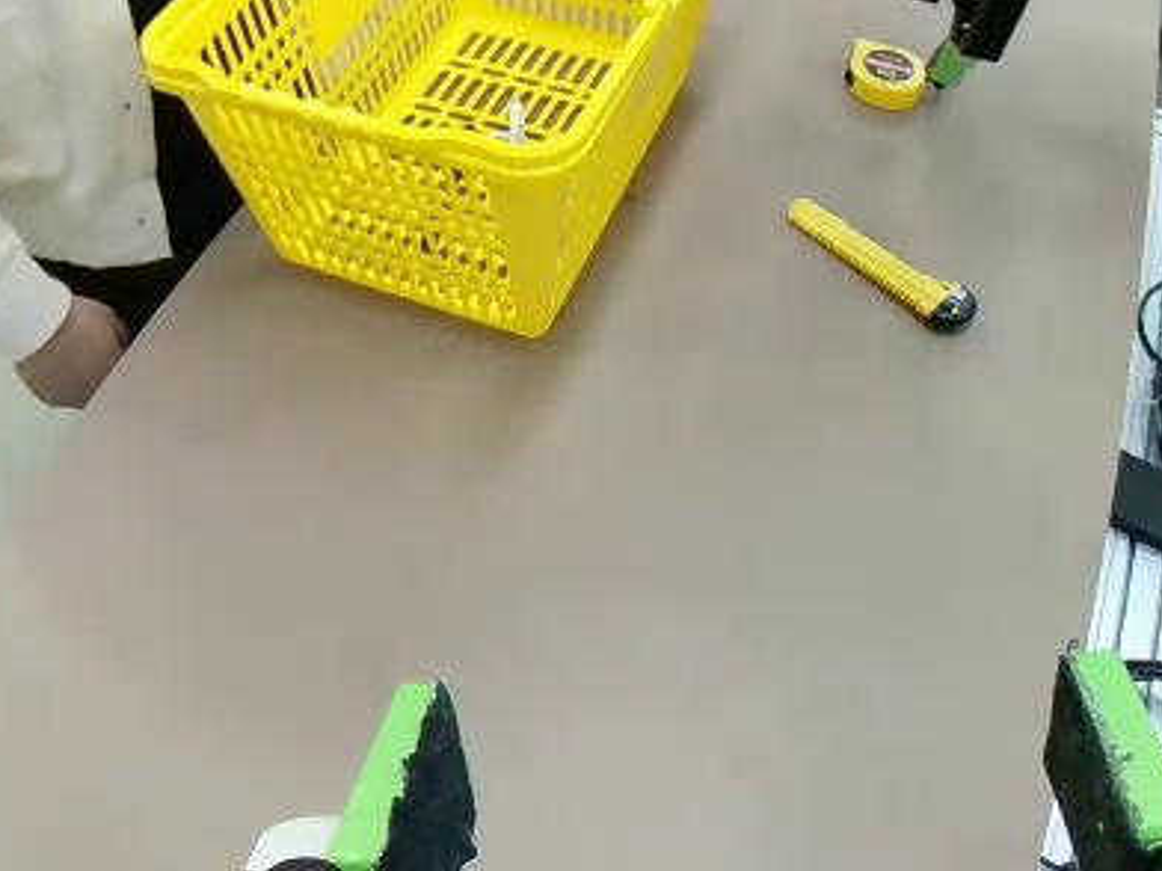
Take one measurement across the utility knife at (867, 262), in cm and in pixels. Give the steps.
Actual span: about 13.8 cm
Endpoints: (789, 218), (970, 320)
Span in pixels = sqrt((970 - 789)^2 + (320 - 218)^2) = 208 px
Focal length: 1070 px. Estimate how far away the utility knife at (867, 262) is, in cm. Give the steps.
Distance = focal length * actual span / span in pixels = 1070 * 13.8 / 208 = 71.0 cm
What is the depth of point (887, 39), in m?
0.85
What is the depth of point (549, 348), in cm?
63.7
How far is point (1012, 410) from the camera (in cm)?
64.4
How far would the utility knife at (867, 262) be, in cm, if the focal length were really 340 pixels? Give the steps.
Distance = focal length * actual span / span in pixels = 340 * 13.8 / 208 = 22.6 cm
